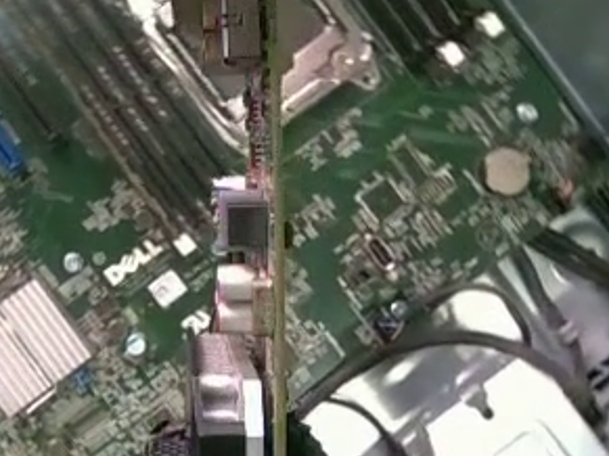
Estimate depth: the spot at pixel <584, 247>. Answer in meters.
0.39
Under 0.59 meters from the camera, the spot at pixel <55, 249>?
yes
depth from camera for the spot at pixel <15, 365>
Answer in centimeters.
33
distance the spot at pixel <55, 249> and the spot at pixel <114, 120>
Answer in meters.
0.06
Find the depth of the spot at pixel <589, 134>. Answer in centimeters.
37
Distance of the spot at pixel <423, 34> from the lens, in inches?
14
